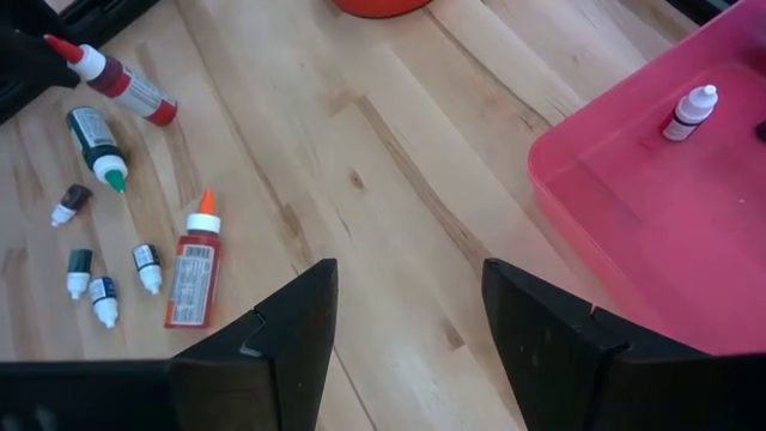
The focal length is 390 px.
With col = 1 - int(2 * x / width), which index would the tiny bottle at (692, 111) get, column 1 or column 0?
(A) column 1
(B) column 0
B
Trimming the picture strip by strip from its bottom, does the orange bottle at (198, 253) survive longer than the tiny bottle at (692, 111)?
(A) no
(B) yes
A
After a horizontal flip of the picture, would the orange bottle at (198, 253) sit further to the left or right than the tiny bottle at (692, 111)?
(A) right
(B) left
A
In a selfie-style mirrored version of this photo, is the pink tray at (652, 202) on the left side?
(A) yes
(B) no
A
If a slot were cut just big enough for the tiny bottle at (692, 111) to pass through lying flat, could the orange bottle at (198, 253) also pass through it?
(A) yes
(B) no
B
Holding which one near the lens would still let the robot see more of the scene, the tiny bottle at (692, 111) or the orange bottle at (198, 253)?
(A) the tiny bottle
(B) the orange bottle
A
